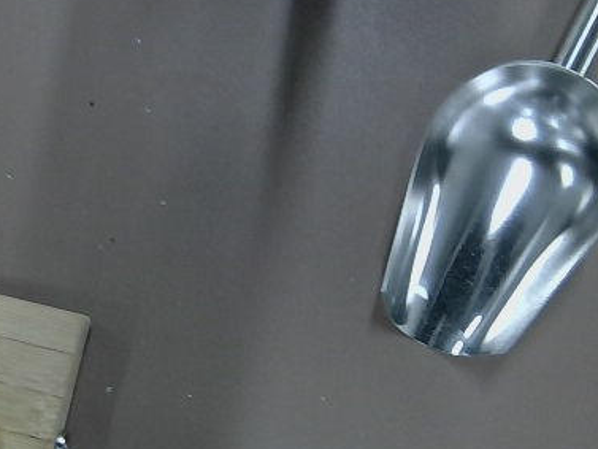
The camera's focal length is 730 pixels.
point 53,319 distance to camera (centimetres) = 36.9
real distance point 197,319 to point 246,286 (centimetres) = 3.2
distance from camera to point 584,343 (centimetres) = 39.1
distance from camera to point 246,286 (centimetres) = 38.9
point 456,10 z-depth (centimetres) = 41.7
